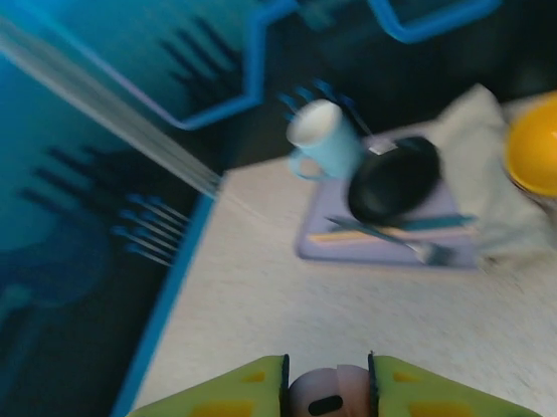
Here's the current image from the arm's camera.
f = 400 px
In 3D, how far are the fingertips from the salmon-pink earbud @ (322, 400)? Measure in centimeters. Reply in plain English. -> The salmon-pink earbud @ (322, 400) is located 1.1cm from the end effector's fingertips.
